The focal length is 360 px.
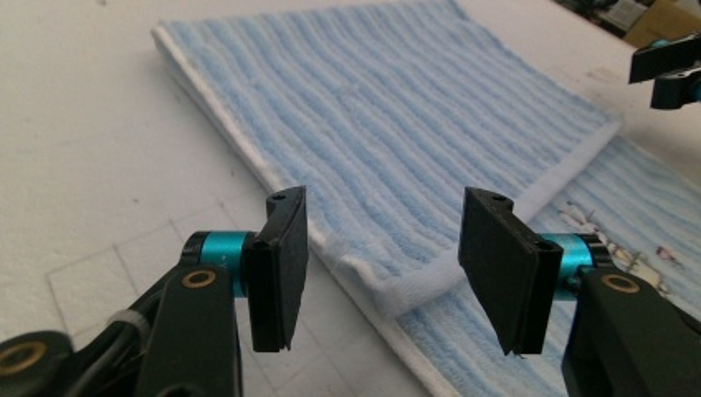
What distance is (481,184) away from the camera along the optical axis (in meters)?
0.20

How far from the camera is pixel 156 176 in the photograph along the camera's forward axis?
0.483 feet

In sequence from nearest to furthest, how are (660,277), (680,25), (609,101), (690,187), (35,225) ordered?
(35,225) → (660,277) → (690,187) → (609,101) → (680,25)

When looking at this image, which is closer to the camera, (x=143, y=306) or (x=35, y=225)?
(x=143, y=306)

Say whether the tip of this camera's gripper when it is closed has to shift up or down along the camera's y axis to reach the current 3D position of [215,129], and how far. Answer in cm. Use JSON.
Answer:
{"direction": "up", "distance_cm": 4.1}

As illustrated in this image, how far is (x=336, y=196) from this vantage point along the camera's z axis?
0.17 meters

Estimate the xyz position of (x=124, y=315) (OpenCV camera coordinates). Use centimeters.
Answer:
(-4.1, 2.1, 6.4)

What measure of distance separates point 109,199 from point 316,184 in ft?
0.27

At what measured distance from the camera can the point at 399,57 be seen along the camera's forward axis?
0.883 feet

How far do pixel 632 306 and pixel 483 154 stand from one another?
166mm

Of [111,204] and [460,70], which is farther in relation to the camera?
[460,70]

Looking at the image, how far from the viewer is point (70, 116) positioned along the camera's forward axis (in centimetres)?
15.6

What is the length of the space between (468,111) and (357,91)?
0.259 feet

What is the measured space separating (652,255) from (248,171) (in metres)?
0.22

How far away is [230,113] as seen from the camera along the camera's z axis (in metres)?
0.18

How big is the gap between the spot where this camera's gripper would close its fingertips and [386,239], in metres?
0.04

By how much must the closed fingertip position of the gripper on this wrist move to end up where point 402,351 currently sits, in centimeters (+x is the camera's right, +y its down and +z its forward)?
(0.9, 4.7, 1.3)

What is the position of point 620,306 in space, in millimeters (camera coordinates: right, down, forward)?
(46, 18, 60)

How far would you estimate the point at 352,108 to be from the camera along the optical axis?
0.697 ft

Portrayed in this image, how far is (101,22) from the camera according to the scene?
205 millimetres

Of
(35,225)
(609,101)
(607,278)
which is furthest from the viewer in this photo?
(609,101)

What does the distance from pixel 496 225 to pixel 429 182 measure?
104 mm

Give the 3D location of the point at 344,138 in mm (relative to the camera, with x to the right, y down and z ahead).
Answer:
(-3, -33, 194)

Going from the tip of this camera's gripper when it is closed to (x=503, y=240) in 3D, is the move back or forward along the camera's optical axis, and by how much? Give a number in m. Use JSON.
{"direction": "back", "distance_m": 0.032}

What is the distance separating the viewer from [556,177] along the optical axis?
8.54 inches

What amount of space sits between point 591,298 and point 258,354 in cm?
9.4

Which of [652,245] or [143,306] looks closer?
[143,306]
